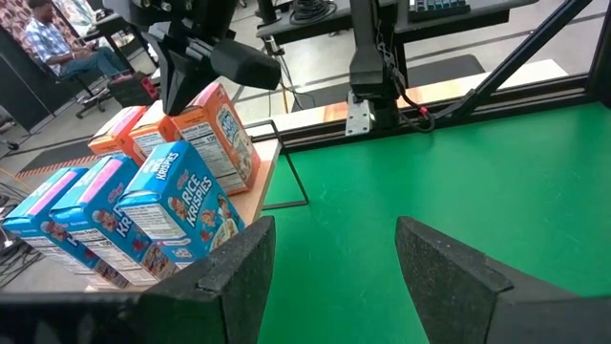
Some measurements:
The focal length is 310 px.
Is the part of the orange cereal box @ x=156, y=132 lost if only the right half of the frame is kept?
yes
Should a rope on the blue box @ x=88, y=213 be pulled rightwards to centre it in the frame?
yes
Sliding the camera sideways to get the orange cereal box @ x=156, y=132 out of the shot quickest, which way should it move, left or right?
right
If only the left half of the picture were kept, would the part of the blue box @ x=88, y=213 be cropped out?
no
